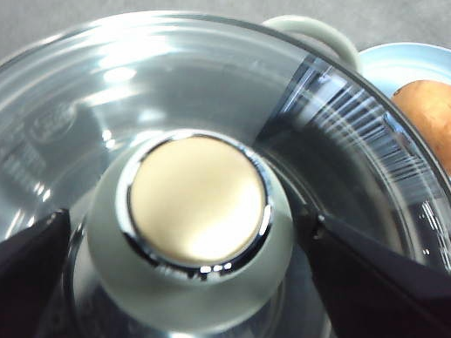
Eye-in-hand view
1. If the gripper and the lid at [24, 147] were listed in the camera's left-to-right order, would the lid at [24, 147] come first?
yes
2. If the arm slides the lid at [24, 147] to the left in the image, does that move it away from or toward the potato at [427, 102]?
away from
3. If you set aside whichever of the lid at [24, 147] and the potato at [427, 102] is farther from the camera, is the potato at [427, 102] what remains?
no
